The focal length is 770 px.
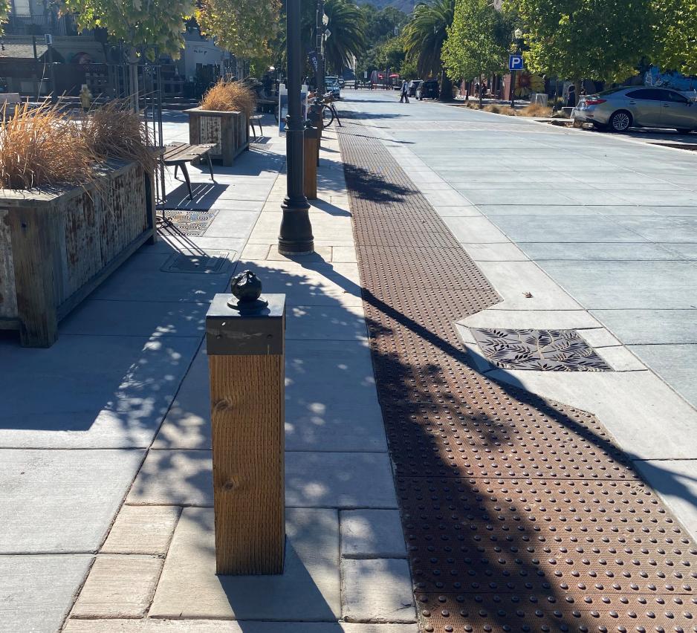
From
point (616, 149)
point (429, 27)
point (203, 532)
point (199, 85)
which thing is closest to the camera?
point (203, 532)

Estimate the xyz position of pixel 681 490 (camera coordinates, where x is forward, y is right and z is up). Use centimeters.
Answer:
(413, 180, -94)

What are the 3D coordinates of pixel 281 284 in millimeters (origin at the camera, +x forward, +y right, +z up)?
(7691, -675, 324)

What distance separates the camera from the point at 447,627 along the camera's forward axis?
305 centimetres

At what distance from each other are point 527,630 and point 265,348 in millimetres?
1535

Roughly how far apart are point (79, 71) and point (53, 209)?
121 ft

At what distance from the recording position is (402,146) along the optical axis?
21.8 metres

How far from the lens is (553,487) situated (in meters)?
4.15

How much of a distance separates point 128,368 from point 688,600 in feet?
12.7

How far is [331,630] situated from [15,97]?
24.2 meters

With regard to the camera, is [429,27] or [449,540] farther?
[429,27]

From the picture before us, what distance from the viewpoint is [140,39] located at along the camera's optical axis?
10383mm

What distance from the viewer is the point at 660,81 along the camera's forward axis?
4488 cm

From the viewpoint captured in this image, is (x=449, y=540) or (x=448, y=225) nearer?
(x=449, y=540)

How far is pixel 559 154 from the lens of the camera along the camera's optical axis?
20.2 m

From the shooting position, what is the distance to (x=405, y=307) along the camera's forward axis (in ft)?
23.6

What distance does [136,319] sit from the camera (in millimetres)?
6555

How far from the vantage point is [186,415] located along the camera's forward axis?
15.8 feet

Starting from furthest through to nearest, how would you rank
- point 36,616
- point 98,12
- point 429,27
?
point 429,27, point 98,12, point 36,616

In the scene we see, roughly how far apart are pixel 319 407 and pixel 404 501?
121 cm

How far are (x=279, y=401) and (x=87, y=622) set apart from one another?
3.73 ft

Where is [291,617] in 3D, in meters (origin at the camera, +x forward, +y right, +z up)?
(3.07, -0.23, -1.21)
